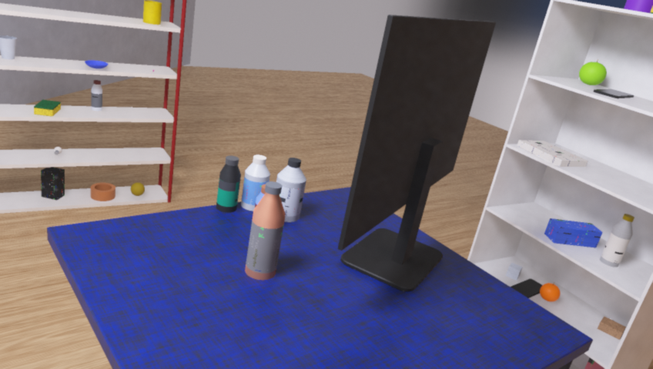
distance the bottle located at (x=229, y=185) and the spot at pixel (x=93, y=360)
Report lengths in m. 0.82 m
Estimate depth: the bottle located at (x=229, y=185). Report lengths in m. 1.21 m
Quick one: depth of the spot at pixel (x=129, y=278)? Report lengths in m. 0.93 m
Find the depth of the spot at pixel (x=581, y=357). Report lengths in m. 1.98 m
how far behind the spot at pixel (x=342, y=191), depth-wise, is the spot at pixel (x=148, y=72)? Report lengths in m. 0.90 m
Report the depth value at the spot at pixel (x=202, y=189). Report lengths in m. 2.87 m
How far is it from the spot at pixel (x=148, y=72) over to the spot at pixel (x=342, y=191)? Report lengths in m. 1.33 m
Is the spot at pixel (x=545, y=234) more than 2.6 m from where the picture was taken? No
